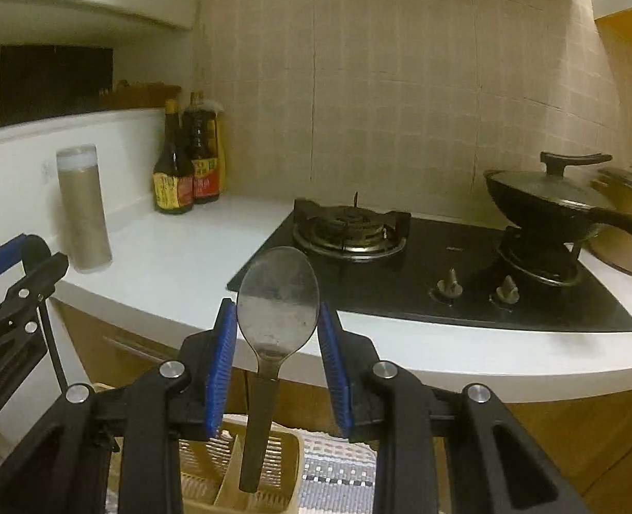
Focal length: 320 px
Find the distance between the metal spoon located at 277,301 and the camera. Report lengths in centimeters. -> 13.1 centimeters
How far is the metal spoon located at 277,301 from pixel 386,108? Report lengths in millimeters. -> 757 millimeters
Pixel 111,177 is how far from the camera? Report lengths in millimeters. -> 562 millimeters
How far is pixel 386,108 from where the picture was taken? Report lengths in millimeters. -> 743 millimeters
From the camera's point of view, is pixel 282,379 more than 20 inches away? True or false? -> false
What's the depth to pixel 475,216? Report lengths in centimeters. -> 80.8 centimeters
